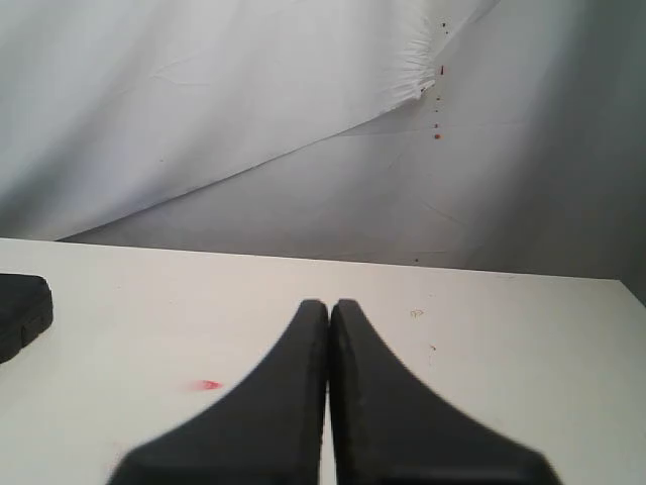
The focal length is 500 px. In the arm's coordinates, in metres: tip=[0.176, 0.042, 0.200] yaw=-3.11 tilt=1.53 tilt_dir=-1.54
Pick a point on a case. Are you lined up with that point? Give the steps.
Case: at (22, 312)
Going straight down, the gripper lands: below the image
Error right in the image ≈ -0.272 m
Error up in the image ≈ 0.305 m
Image right, in the arm's axes = (cos(yaw), sin(yaw)) = (cos(-3.11), sin(-3.11)) = (-1.000, -0.032)
Image up, in the arm's axes = (-sin(yaw), cos(yaw)) = (0.032, -1.000)
Move = error right × image right + error up × image up = -0.272 × (-1.000, -0.032) + 0.305 × (0.032, -1.000) = (0.282, -0.296) m
Target = tip + move = (0.176, 0.042) + (0.282, -0.296) = (0.458, -0.254) m
Length of the move = √(0.282² + (-0.296)²) = 0.409 m
Lined up (within 0.02 m)? 0.409 ≥ 0.02, so no
